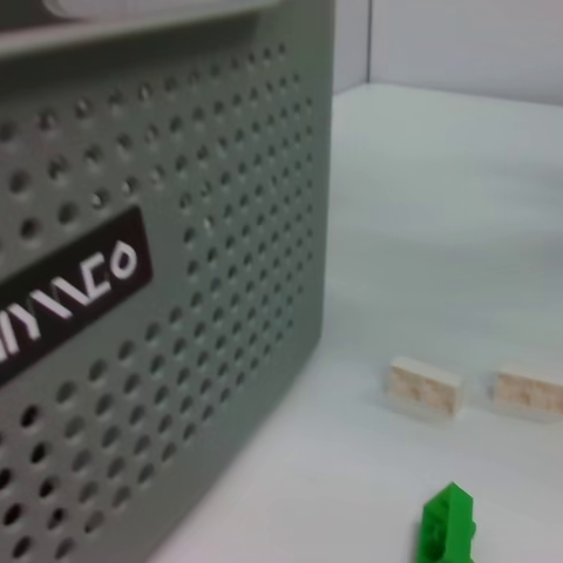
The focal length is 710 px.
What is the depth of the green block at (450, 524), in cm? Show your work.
Actual span ≈ 1.7 cm
Edge pixels: (422, 521), (475, 527)
Span in pixels = √((475 − 422)² + (527 − 521)²) = 53 px
Distance from the camera = focal length × actual span ÷ span in pixels = 710 × 1.7 ÷ 53 = 22.8 cm
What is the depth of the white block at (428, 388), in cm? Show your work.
Actual span ≈ 3.3 cm
Edge pixels: (389, 374), (462, 400)
Span in pixels = √((462 − 389)² + (400 − 374)²) = 77 px
Distance from the camera = focal length × actual span ÷ span in pixels = 710 × 3.3 ÷ 77 = 30.4 cm
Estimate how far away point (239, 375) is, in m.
0.25
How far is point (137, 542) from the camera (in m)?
0.21
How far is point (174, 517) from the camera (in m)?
0.23
